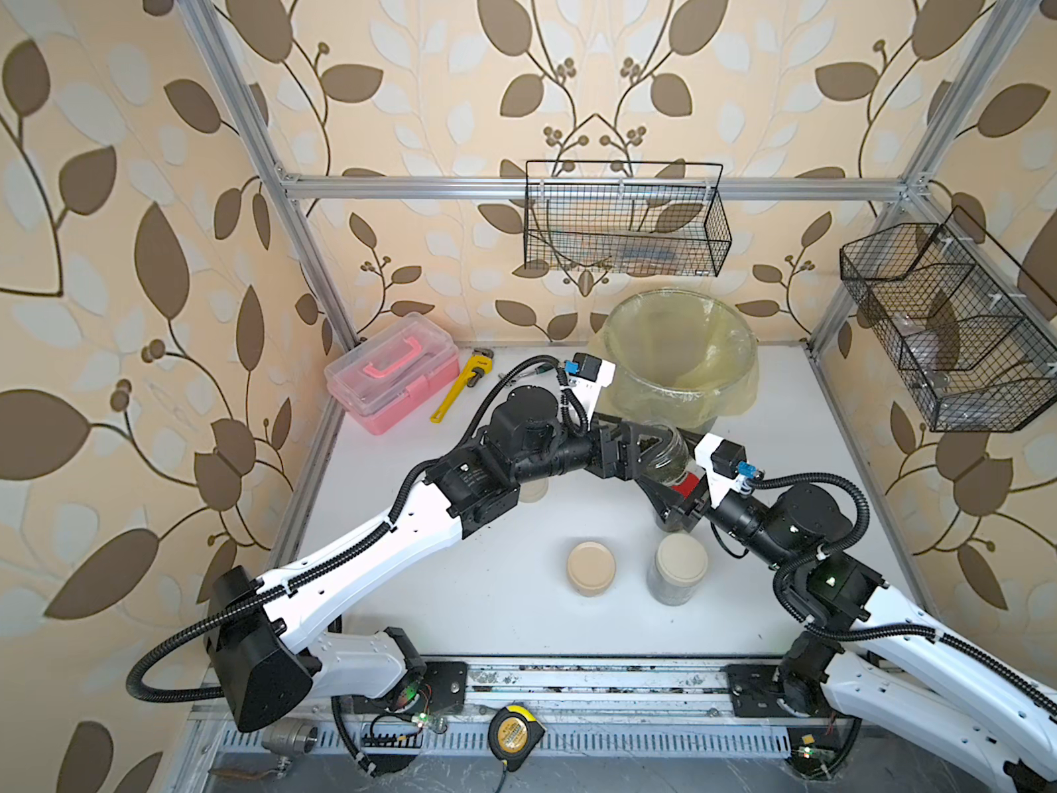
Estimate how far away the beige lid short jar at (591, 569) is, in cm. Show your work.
Actual size ≈ 8.5 cm
Opposite edges: (565, 569), (617, 569)
Apparent size = 617 − 565 = 52 px
Focal length ≈ 490 px
Depth = focal length × actual size / apparent size = 490 × 8.5 / 52 = 80.1 cm
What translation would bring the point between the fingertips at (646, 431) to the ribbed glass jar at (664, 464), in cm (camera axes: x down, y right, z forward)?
3.7, 1.4, -4.4
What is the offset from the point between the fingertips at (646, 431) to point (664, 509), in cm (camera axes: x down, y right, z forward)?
9.8, 1.8, -3.1
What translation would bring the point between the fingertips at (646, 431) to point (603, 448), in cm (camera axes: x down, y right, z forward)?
1.4, -6.6, -8.6
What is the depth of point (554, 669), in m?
0.791
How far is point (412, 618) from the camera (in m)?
0.863
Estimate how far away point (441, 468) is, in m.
0.527
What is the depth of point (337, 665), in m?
0.518
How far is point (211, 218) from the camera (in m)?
0.780
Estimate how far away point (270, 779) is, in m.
0.688
